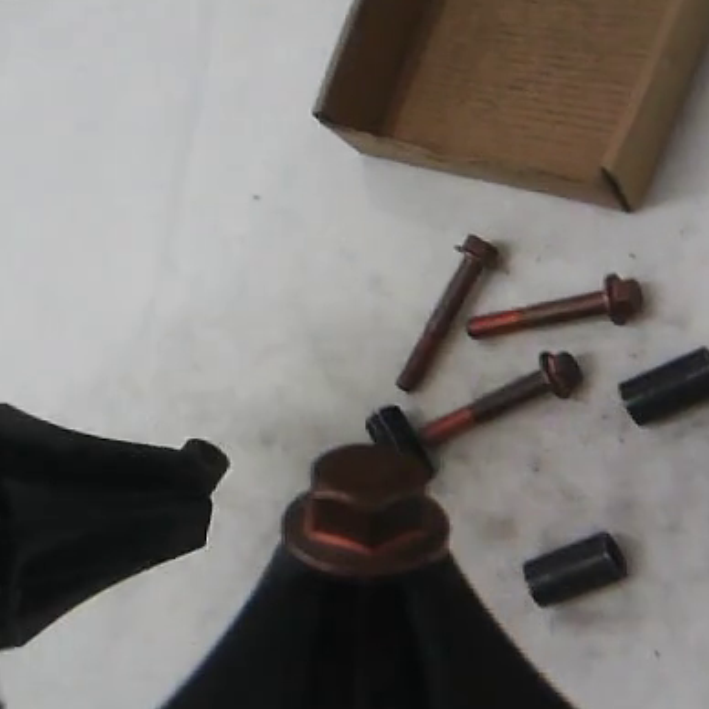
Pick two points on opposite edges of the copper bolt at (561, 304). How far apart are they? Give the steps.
Real span ≈ 6.2 cm
Endpoints: (492, 312), (643, 296)
Apparent span = √((643 - 492)² + (312 - 296)²) = 152 px
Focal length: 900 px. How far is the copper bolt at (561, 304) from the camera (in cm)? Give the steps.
Depth = focal length · real span / apparent span = 900 · 6.2 / 152 = 36.7 cm
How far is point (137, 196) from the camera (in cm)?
53.3
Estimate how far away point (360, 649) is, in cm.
10.4
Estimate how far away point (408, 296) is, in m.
0.41
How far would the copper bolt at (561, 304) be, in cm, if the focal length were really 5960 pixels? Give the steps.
Depth = focal length · real span / apparent span = 5960 · 6.2 / 152 = 243.1 cm
